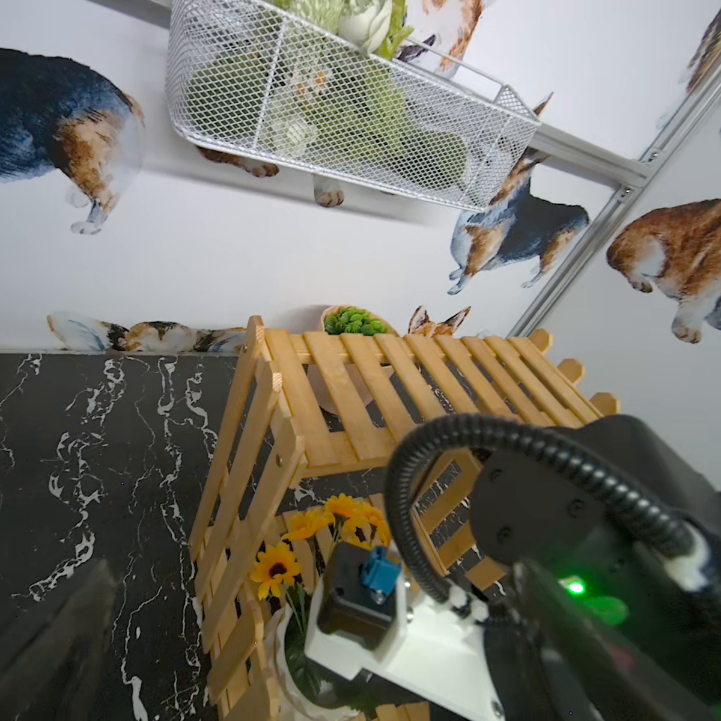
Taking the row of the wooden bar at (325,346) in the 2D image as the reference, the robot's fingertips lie below it.
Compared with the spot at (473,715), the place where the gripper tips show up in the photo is higher.
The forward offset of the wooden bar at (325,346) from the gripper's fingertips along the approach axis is 0.181 meters.
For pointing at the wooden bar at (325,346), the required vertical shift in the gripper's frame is down.
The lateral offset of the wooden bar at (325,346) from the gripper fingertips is 0.010 meters right.
